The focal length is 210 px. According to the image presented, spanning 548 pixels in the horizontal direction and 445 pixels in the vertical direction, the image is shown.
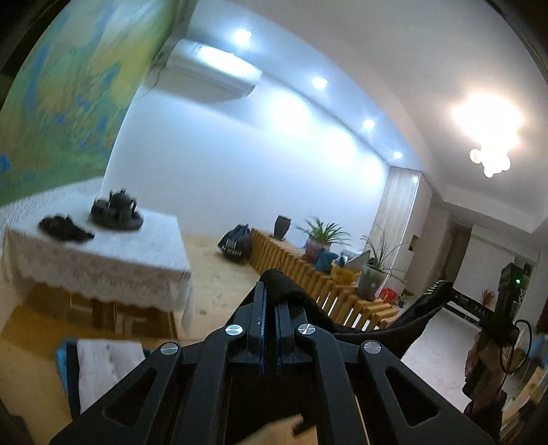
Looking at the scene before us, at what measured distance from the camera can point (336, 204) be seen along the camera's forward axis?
2.68 meters

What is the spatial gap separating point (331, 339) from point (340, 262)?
102.2cm

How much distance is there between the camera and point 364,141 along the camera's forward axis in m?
2.66

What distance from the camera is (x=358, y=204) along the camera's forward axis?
293.5 centimetres

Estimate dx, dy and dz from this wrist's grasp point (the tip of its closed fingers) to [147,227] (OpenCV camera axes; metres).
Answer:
(-0.518, -0.048, 0.656)

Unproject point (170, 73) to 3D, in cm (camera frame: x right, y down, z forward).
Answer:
(-88.3, -139.2, 131.9)

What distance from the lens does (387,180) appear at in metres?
3.19

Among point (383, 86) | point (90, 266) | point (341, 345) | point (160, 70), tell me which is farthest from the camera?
point (383, 86)

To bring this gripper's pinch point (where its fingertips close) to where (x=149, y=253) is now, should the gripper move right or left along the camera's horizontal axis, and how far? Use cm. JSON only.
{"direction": "left", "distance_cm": 37.9}

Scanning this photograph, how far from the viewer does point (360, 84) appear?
4.973ft

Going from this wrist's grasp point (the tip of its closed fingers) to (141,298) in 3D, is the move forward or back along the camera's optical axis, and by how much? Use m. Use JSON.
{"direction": "forward", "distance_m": 0.403}

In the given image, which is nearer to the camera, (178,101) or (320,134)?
(178,101)

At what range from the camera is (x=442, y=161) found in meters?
2.42

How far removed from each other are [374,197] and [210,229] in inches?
101.30

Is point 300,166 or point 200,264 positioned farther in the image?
point 300,166

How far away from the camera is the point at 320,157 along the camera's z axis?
2.35m

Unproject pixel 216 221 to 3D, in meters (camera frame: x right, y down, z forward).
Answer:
(-0.514, -0.089, 1.977)

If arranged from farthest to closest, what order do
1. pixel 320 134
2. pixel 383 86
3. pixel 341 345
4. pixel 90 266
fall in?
1. pixel 320 134
2. pixel 383 86
3. pixel 90 266
4. pixel 341 345

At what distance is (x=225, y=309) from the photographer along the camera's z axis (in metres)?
0.95

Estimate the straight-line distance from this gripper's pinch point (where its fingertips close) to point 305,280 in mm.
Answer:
1087

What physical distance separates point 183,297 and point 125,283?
0.19 m

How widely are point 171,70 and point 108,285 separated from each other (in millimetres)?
1835

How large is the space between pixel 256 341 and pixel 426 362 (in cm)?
261.7

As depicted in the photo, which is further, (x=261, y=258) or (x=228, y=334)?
(x=261, y=258)

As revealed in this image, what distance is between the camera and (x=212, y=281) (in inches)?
46.22

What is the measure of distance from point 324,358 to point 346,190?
114.09 inches

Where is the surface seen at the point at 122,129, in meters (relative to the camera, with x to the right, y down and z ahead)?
(-1.240, -0.846, 1.301)
